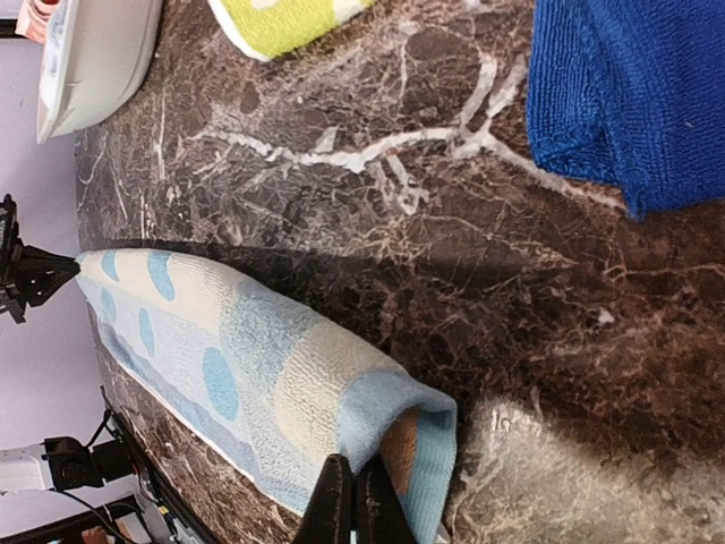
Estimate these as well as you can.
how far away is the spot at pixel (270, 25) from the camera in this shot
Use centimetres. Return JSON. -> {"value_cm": 12.7}
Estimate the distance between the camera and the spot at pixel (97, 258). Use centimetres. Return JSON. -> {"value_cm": 34.8}
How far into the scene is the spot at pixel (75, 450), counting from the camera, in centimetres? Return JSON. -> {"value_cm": 43.2}
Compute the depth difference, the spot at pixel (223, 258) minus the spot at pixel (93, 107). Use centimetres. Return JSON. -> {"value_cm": -4.9}
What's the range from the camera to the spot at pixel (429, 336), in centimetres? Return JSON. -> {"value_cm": 12.0}
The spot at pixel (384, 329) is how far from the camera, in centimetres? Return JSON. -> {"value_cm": 13.3}
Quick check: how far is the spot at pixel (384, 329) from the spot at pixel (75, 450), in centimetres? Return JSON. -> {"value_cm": 57.1}
